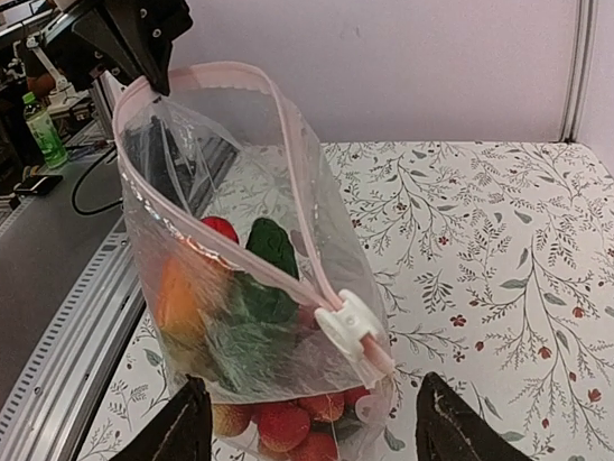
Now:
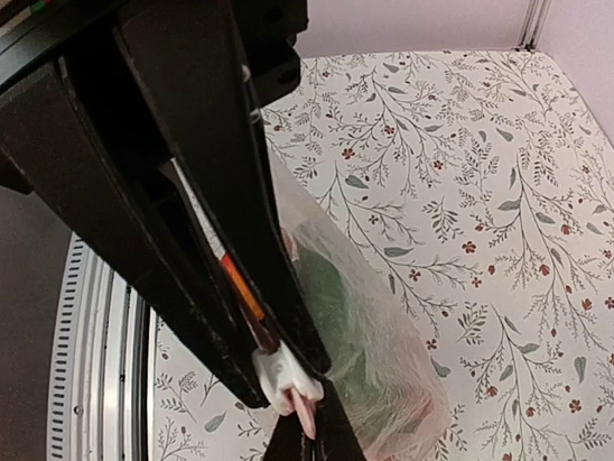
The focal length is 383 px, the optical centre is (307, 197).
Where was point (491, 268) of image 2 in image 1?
[479, 344]
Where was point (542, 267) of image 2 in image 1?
[543, 349]
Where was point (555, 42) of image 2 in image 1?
[592, 134]
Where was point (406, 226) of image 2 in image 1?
[393, 292]
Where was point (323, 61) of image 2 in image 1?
[356, 145]
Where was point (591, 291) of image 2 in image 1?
[601, 380]
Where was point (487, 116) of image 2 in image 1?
[507, 199]
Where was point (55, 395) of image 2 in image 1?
[26, 374]
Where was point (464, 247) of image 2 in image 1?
[452, 320]
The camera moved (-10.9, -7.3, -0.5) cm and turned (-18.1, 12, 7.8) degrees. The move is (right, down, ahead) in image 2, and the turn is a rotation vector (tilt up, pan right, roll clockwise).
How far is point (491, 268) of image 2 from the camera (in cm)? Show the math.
Same point in image 1: (479, 344)
Lens distortion: too large to triangulate
Depth ≈ 41.6 cm
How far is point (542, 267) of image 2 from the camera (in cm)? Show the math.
Same point in image 1: (543, 349)
Lens distortion: too large to triangulate
Depth ≈ 40.8 cm
